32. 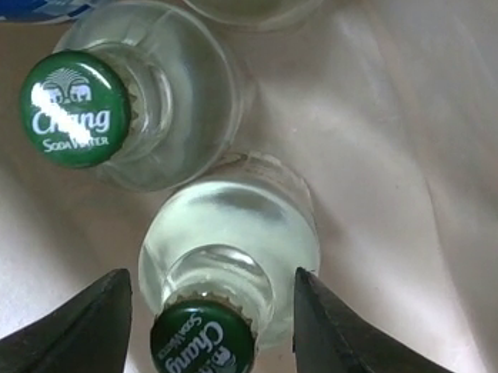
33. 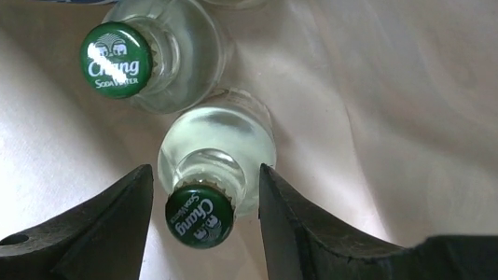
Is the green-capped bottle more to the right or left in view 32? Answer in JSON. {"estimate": "left"}
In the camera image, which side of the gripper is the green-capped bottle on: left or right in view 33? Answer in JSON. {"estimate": "left"}
